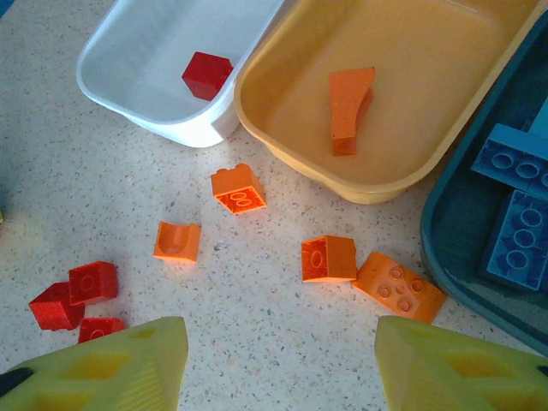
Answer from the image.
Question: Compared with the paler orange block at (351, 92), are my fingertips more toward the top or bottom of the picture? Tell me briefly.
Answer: The fingertips are closer to the bottom edge than the paler orange block at (351, 92).

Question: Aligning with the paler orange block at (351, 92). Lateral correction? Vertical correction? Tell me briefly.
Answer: Just 60 millimeters right and 37 millimeters up.

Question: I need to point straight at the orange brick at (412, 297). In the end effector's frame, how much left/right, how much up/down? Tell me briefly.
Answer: The gripper should go 94 millimeters right and 87 millimeters down.

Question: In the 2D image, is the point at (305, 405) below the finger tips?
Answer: Yes.

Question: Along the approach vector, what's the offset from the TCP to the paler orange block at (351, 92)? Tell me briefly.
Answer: Estimated 220 millimeters.

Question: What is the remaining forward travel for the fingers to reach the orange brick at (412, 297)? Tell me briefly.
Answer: Estimated 115 millimeters.

